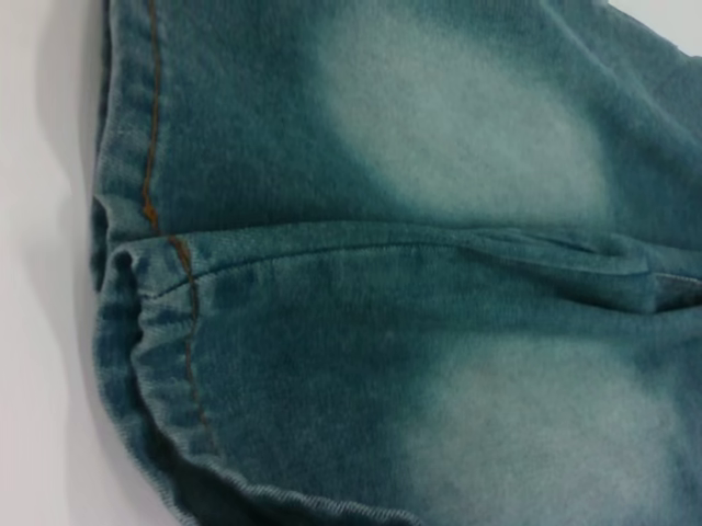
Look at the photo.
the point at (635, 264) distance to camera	0.268 metres.
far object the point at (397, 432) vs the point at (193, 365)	The point at (397, 432).
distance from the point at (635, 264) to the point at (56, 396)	0.215 metres.
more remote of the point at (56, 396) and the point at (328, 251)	The point at (328, 251).
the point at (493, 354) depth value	0.259 metres.
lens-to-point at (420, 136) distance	0.272 metres.
